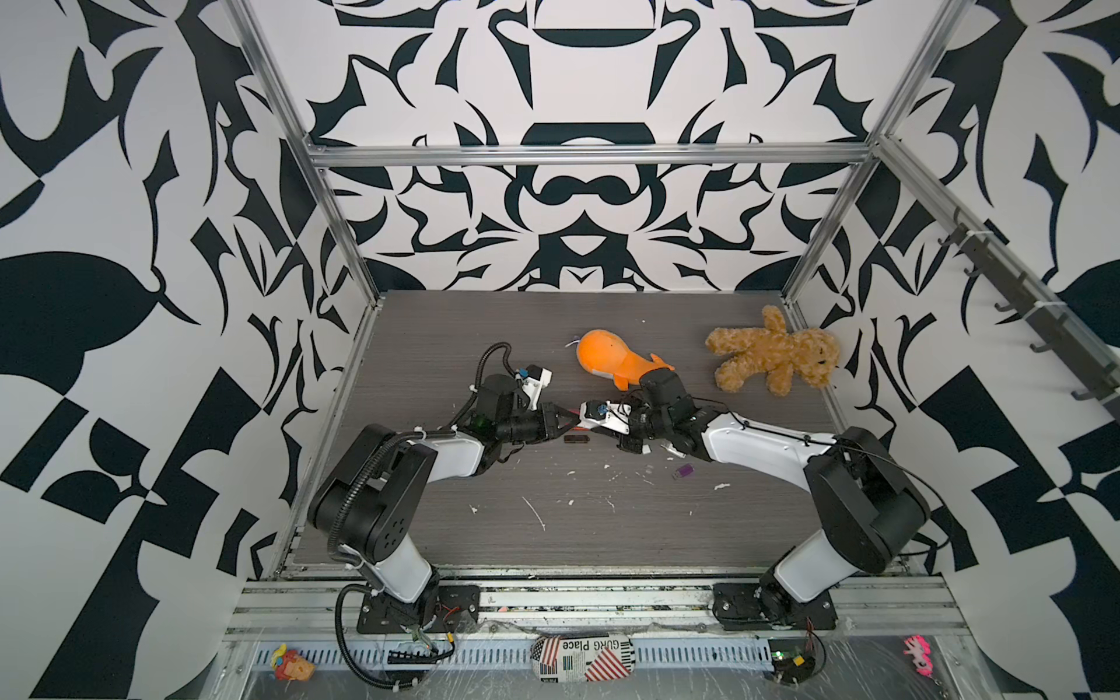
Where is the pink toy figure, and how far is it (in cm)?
(920, 651), 71.2 cm
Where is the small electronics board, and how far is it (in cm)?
(789, 656), 72.7 cm
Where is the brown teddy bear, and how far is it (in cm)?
(809, 356), 100.0 cm
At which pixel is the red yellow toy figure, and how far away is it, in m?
(287, 664), 0.679 m
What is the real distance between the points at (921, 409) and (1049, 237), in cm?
34.7
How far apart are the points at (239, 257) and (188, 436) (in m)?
0.31
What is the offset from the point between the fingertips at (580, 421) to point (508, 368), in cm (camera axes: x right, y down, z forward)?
-13.9, -10.6, -3.0
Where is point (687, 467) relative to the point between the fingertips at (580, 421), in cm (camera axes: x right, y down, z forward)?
22.4, 10.2, 3.8
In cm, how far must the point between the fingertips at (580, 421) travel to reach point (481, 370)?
25.1
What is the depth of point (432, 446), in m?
0.55
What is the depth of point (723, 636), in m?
0.73
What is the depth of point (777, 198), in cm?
104.9
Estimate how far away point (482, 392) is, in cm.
72.7
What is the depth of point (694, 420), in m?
0.68
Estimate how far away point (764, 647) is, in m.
0.73
